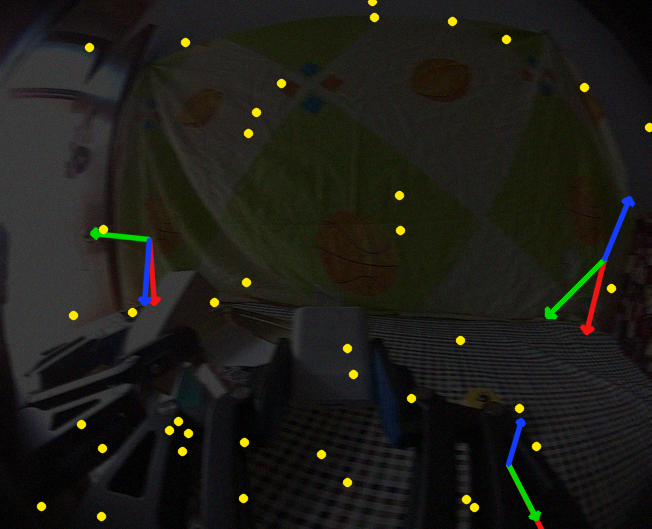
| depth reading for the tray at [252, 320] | 38.8 centimetres |
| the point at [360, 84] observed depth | 38.0 centimetres |
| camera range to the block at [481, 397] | 19.5 centimetres |
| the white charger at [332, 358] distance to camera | 10.3 centimetres |
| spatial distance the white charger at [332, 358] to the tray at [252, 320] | 31.3 centimetres |
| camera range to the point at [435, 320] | 46.3 centimetres |
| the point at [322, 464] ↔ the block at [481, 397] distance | 16.3 centimetres |
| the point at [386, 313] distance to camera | 49.1 centimetres |
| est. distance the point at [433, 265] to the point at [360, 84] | 38.6 centimetres |
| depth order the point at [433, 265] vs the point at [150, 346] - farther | The point at [433, 265] |
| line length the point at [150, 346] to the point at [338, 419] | 19.3 centimetres |
